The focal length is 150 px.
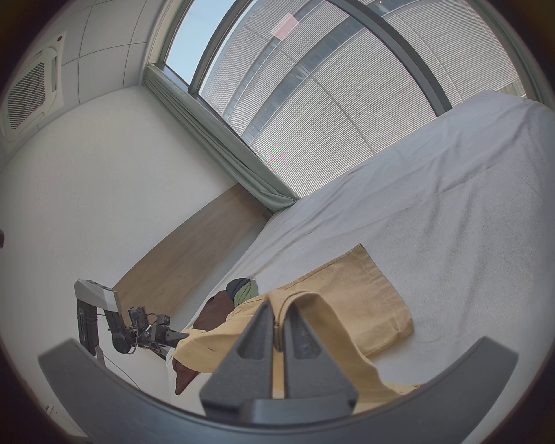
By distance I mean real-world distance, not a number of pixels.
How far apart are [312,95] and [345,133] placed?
0.353 meters

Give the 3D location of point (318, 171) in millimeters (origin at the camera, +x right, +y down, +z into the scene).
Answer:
(349, -422, 1179)

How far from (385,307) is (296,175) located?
123.3 centimetres

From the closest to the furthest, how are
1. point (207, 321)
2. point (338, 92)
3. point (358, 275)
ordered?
point (358, 275), point (207, 321), point (338, 92)

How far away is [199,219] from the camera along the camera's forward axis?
1067 mm

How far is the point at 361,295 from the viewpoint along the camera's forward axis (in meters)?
0.226

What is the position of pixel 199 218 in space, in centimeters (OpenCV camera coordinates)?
(-58.5, -2.9, 106.9)

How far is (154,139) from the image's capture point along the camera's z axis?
1.032 meters

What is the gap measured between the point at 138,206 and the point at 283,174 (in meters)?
1.212

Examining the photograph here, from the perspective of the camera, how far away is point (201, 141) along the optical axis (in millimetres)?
1206

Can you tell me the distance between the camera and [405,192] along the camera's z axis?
13.48 inches

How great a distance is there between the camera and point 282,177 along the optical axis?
134.7 cm

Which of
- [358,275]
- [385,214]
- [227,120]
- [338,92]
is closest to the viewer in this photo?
[358,275]

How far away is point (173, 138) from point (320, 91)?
134.7 cm

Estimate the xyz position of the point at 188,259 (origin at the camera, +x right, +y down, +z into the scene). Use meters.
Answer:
(-0.596, 0.251, 0.916)

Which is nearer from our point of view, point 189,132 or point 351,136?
point 351,136

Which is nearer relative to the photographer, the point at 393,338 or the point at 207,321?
the point at 393,338

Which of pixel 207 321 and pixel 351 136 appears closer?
pixel 207 321

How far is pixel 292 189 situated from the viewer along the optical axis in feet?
4.539

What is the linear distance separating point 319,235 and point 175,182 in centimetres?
117.0

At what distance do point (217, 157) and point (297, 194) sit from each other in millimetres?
815

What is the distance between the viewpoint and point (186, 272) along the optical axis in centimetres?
87.7

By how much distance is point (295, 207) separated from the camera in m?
1.120
